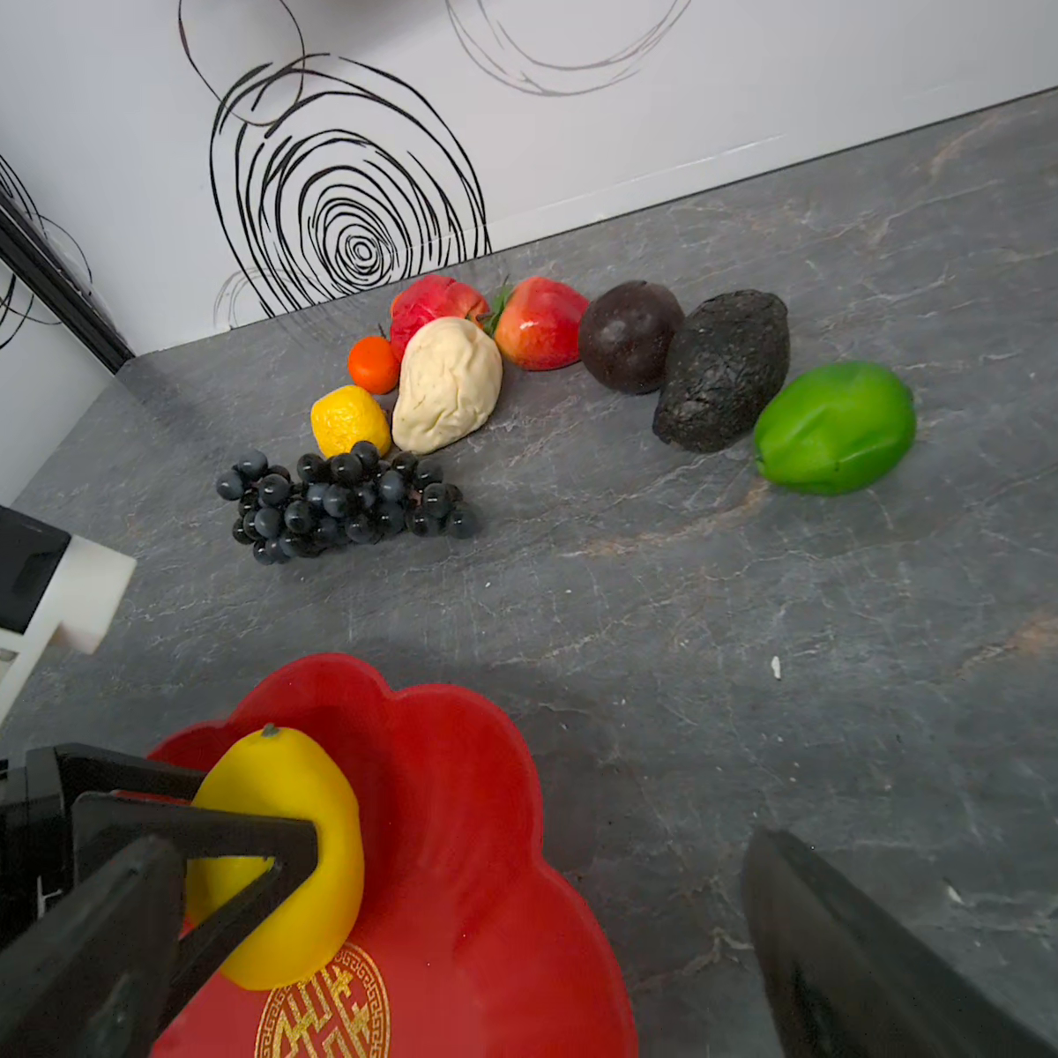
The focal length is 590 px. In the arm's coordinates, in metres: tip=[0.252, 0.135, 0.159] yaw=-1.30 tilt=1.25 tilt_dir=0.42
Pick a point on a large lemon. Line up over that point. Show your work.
Large lemon: at (277, 773)
Spot straight below the gripper: (617, 973)
Gap right in the image ≈ -0.116 m
Gap up in the image ≈ 0.062 m
Image right, in the arm's axes = (cos(yaw), sin(yaw)) = (cos(-1.30), sin(-1.30)) = (0.267, -0.964)
Image up, in the arm's axes = (-sin(yaw), cos(yaw)) = (0.964, 0.267)
Move = gap right × image right + gap up × image up = -0.116 × (0.267, -0.964) + 0.062 × (0.964, 0.267) = (0.029, 0.128) m
Goal = tip + move = (0.252, 0.135) + (0.029, 0.128) = (0.281, 0.263) m
Distance to move = √(0.029² + 0.128²) = 0.131 m
Lined up before moving (within 0.02 m)? 0.131 ≥ 0.02, so no
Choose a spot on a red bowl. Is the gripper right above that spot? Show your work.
Red bowl: at (476, 964)
Spot straight below the gripper: (617, 973)
Gap right in the image ≈ -0.062 m
Gap up in the image ≈ 0.012 m
Image right, in the arm's axes = (cos(yaw), sin(yaw)) = (cos(-1.30), sin(-1.30)) = (0.267, -0.964)
Image up, in the arm's axes = (-sin(yaw), cos(yaw)) = (0.964, 0.267)
Move = gap right × image right + gap up × image up = -0.062 × (0.267, -0.964) + 0.012 × (0.964, 0.267) = (-0.005, 0.063) m
Goal = tip + move = (0.252, 0.135) + (-0.005, 0.063) = (0.247, 0.198) m
Distance to move = √((-0.005)² + 0.063²) = 0.063 m
Lined up (within 0.02 m)? 0.063 ≥ 0.02, so no
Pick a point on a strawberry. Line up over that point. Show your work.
Strawberry: at (435, 299)
Spot straight below the gripper: (617, 973)
Gap right in the image ≈ -0.060 m
Gap up in the image ≈ 0.364 m
Image right, in the arm's axes = (cos(yaw), sin(yaw)) = (cos(-1.30), sin(-1.30)) = (0.267, -0.964)
Image up, in the arm's axes = (-sin(yaw), cos(yaw)) = (0.964, 0.267)
Move = gap right × image right + gap up × image up = -0.060 × (0.267, -0.964) + 0.364 × (0.964, 0.267) = (0.335, 0.155) m
Goal = tip + move = (0.252, 0.135) + (0.335, 0.155) = (0.587, 0.290) m
Distance to move = √(0.335² + 0.155²) = 0.369 m
Lined up before moving (within 0.02 m)? 0.369 ≥ 0.02, so no
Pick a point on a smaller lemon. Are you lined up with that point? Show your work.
Smaller lemon: at (347, 416)
Spot straight below the gripper: (617, 973)
Gap right in the image ≈ -0.132 m
Gap up in the image ≈ 0.300 m
Image right, in the arm's axes = (cos(yaw), sin(yaw)) = (cos(-1.30), sin(-1.30)) = (0.267, -0.964)
Image up, in the arm's axes = (-sin(yaw), cos(yaw)) = (0.964, 0.267)
Move = gap right × image right + gap up × image up = -0.132 × (0.267, -0.964) + 0.300 × (0.964, 0.267) = (0.254, 0.207) m
Goal = tip + move = (0.252, 0.135) + (0.254, 0.207) = (0.506, 0.342) m
Distance to move = √(0.254² + 0.207²) = 0.328 m
Lined up (within 0.02 m)? 0.328 ≥ 0.02, so no
